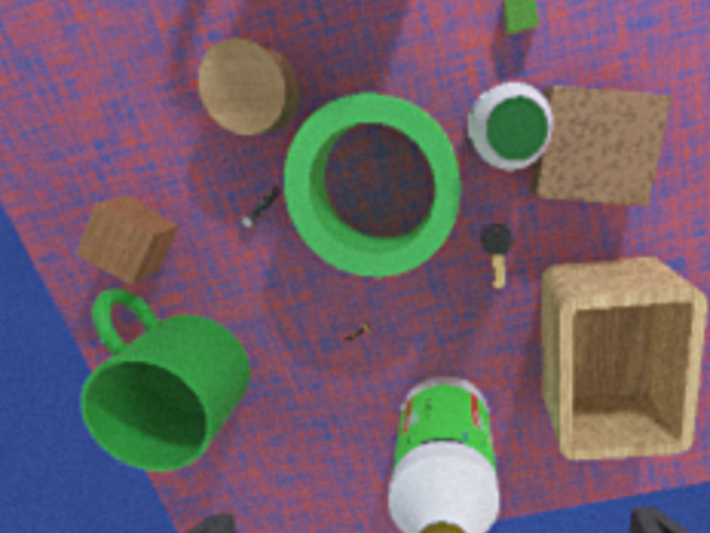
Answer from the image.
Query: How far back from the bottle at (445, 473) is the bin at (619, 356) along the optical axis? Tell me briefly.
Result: Roughly 85 millimeters.
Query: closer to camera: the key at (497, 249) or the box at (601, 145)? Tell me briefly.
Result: The box is nearer.
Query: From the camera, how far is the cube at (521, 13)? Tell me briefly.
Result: Its depth is about 352 millimeters.
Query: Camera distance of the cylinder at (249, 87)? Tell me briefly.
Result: I'd estimate 368 millimeters.
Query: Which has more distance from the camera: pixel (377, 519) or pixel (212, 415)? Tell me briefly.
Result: Pixel (377, 519) is farther.
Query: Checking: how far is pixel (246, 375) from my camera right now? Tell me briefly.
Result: 447 millimeters.
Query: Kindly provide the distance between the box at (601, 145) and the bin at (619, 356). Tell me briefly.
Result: Around 158 millimeters.
